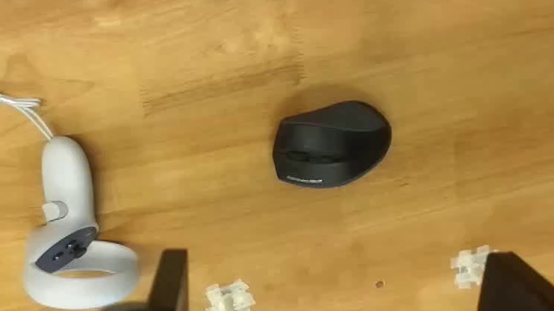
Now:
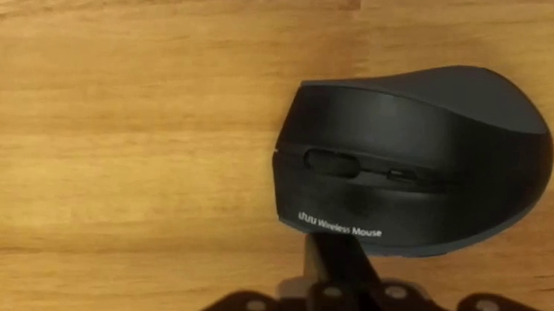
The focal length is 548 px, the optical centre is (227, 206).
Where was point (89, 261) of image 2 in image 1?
[196, 210]
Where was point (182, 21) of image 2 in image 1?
[224, 102]
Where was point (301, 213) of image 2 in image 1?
[288, 176]
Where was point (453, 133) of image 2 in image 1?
[344, 138]
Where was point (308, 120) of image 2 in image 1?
[286, 139]
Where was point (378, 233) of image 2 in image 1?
[320, 180]
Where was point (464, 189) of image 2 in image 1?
[351, 158]
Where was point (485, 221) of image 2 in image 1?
[362, 168]
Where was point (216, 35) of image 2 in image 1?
[240, 105]
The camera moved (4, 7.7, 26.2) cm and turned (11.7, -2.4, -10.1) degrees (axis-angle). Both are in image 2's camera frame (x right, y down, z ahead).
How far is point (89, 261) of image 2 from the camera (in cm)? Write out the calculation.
Same point in image 1: (196, 210)
Lens distortion: small
Corrected for the turn = (196, 210) rotated by (-11.7, 2.4, 10.1) degrees = (208, 319)
Disparity in x = 208 - 89 = 119 px
Pixels from centre = 208 - 227 = -19 px
Depth = (focal length * move right - pixels from centre * move ahead) / disparity = (548 * 4 - (-19) * 26.2) / 119 = (2192 - (-497.8)) / 119 = 2689.8 / 119 = 22.6 cm
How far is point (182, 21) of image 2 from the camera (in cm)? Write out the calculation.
Same point in image 1: (224, 102)
Lens distortion: small
Corrected for the turn = (224, 102) rotated by (-11.7, 2.4, 10.1) degrees = (255, 218)
Disparity in y = 218 - 21 = 197 px
Pixels from centre = 218 - 206 = 12 px
Depth = (focal length * move down - pixels from centre * move ahead) / disparity = (548 * 7.7 - 12 * 26.2) / 197 = (4219.6 - 314.4) / 197 = 3905.2 / 197 = 19.8 cm
